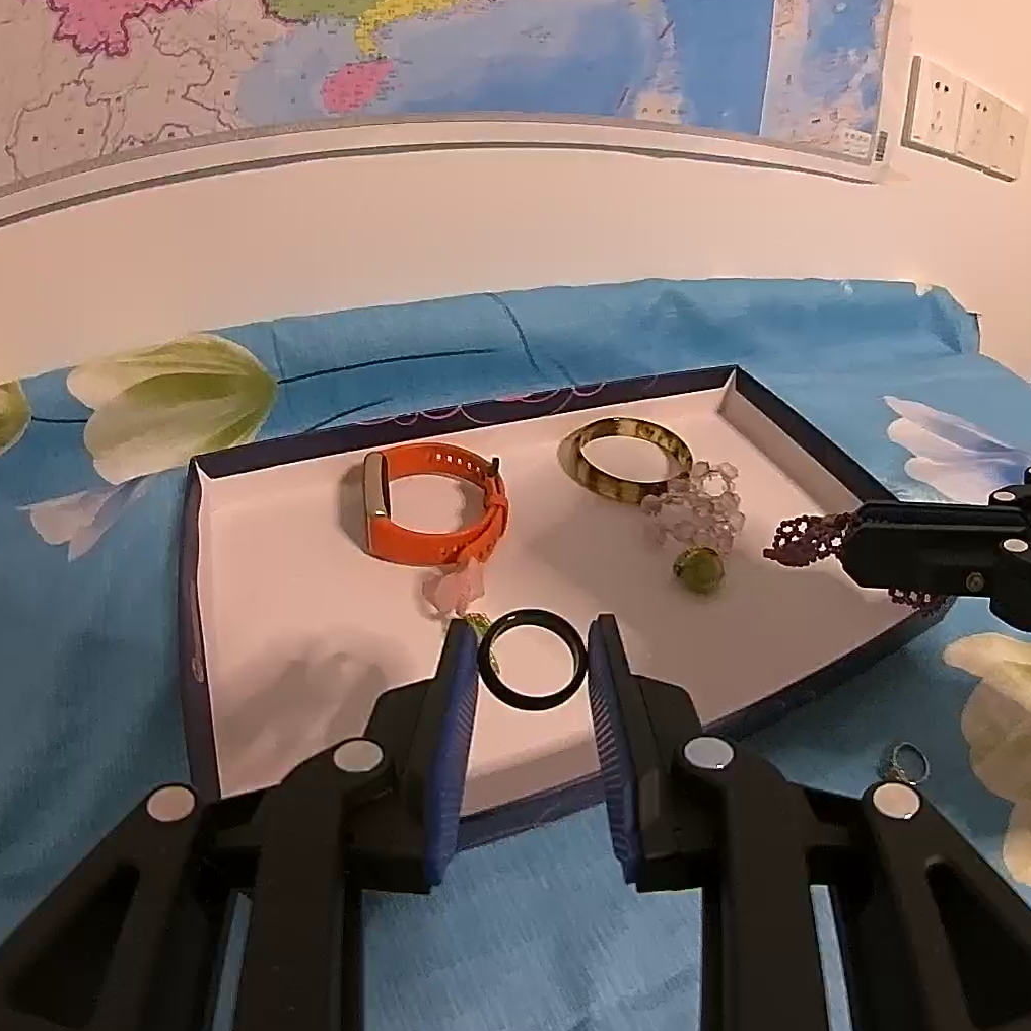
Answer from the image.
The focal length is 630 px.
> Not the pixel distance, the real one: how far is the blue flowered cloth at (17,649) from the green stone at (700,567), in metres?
Close to 0.287 m.
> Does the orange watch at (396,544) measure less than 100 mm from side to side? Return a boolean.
True
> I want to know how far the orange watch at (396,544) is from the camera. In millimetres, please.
About 239 mm from the camera.
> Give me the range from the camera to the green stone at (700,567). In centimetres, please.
Roughly 24.6 cm from the viewpoint.
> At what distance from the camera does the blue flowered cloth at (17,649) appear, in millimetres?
Looks like 185 mm.
